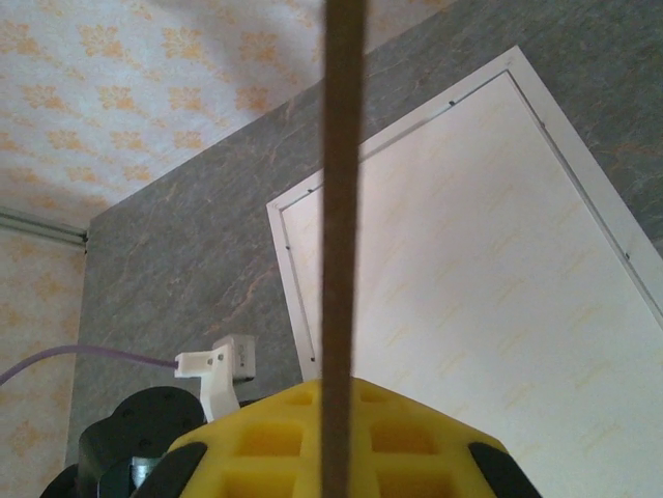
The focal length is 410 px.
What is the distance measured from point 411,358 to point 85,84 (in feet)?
1.794

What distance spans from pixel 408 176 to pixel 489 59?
0.510 feet

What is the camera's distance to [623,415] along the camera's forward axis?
0.308 m

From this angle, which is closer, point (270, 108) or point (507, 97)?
point (507, 97)

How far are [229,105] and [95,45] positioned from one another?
7.13 inches

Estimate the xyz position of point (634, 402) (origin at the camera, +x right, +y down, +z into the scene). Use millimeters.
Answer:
(228, 119, 306)

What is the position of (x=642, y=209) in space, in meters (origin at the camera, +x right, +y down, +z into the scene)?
(0.256, -0.030, 0.335)

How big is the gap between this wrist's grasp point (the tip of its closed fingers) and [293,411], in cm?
2.1

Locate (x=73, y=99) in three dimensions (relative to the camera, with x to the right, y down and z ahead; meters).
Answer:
(-0.368, -0.205, 0.561)

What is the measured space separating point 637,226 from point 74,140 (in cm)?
74.8

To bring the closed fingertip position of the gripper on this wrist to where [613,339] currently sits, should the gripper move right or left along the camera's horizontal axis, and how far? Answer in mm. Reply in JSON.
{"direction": "right", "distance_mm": 224}

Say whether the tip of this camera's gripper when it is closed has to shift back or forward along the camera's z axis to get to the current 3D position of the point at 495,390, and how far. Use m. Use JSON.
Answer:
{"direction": "forward", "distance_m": 0.266}

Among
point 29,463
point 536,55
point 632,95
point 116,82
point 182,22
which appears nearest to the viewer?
point 632,95

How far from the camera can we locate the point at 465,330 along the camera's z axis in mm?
387

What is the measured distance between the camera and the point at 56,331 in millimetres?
817

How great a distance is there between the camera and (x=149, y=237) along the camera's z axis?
72.0 cm

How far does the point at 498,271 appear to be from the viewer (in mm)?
384

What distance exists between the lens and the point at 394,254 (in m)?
0.449

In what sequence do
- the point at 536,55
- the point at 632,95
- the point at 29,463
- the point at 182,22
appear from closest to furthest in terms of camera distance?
the point at 632,95 → the point at 536,55 → the point at 182,22 → the point at 29,463

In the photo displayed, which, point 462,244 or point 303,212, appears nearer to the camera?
point 462,244

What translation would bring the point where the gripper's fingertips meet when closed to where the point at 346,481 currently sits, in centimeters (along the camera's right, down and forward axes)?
(0.1, -0.3, -3.8)

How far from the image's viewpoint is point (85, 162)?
68.9 centimetres

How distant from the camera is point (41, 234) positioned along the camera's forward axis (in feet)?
2.734

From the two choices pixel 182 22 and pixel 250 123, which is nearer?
pixel 182 22

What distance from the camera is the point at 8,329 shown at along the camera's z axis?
2.465 feet

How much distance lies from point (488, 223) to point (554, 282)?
0.271ft

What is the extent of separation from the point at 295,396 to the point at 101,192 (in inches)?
32.91
